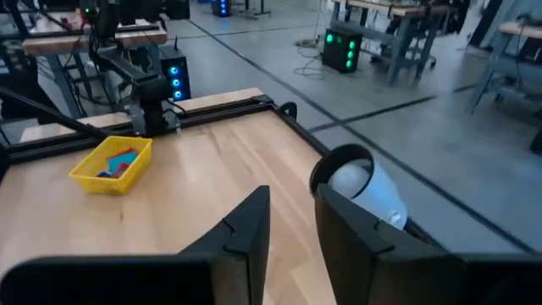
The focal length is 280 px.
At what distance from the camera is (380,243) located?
0.203 feet

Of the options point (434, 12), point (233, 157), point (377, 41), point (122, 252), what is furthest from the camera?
point (377, 41)

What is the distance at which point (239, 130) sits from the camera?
81.6cm

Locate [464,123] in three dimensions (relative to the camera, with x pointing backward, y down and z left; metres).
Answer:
(-2.629, -0.263, -1.874)

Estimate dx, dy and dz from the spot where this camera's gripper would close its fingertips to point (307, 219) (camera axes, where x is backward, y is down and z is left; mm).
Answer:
(-439, 118, -65)

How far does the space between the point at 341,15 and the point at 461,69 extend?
1.843 meters

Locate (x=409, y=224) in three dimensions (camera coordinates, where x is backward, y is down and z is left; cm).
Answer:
(-51.7, 13.9, -26.3)

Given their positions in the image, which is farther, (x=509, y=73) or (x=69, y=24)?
(x=509, y=73)

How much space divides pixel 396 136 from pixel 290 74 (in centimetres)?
165.9

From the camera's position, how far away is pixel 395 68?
3.281 m

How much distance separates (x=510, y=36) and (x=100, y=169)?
128.80 inches

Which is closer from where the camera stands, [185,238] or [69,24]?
[185,238]

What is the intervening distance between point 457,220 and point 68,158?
6.373 feet

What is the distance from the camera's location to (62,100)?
2.142m

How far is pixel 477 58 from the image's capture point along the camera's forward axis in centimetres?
420.6

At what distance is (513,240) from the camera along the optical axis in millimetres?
1539

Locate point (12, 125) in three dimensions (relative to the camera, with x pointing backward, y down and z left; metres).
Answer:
(-2.250, -0.204, 2.122)

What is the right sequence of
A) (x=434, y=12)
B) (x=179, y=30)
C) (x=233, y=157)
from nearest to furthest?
(x=233, y=157)
(x=434, y=12)
(x=179, y=30)

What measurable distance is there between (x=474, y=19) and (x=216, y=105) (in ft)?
18.438

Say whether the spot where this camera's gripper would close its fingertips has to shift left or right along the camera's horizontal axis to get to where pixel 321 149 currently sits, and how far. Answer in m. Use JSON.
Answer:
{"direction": "right", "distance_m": 0.125}

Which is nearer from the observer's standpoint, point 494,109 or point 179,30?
point 494,109

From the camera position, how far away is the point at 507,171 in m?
2.042

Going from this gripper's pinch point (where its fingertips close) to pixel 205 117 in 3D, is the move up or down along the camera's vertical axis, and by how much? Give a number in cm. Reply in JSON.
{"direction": "up", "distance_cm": 12.1}

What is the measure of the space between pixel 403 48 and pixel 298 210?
3.287 metres

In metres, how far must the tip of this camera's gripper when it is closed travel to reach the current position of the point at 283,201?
0.486

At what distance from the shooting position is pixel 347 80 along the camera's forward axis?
3.459 meters

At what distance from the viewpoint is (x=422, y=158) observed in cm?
215.2
